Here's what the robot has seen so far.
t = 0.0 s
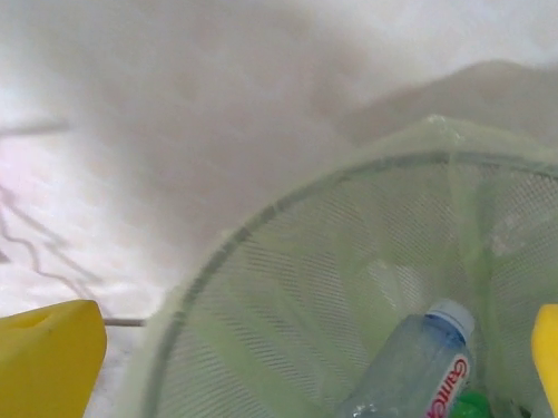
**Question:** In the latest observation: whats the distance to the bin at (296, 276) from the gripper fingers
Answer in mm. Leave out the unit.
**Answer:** 197

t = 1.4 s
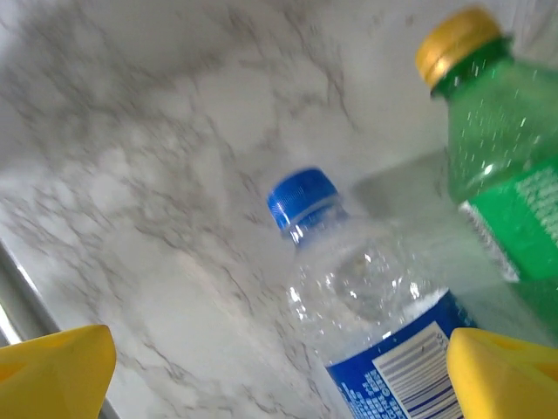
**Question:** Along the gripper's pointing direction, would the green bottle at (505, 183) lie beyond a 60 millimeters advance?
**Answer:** No.

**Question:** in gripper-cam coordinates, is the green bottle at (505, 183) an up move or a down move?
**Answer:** up

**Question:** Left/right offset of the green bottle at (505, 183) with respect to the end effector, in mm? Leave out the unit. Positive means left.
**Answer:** -69

